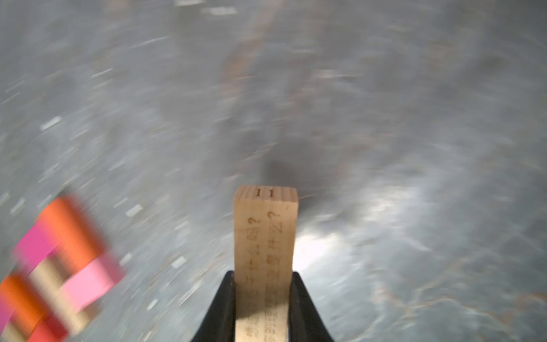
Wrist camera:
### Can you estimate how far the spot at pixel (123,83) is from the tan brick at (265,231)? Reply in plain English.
The straight-line distance between the tan brick at (265,231) and the spot at pixel (123,83) is 6.2 in.

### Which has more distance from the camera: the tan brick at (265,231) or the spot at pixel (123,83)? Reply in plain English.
Comparing the spot at pixel (123,83) with the tan brick at (265,231), the object at greater depth is the spot at pixel (123,83).

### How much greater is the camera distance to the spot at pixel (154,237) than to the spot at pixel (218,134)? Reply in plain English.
How much farther the spot at pixel (154,237) is than the spot at pixel (218,134) from the camera: 1.2 in.

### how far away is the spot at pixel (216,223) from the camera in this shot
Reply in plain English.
Seen from the camera, the spot at pixel (216,223) lies at a depth of 6.0 in.

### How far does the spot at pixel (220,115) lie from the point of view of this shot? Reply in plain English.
In this image, the depth of the spot at pixel (220,115) is roughly 5.3 in.

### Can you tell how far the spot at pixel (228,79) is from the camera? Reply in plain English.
The range from the camera to the spot at pixel (228,79) is 5.1 in.

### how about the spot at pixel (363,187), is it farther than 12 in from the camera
No.

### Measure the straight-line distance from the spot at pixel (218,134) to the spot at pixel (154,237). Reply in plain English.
From the spot at pixel (218,134) to the spot at pixel (154,237) it is 4.2 in.

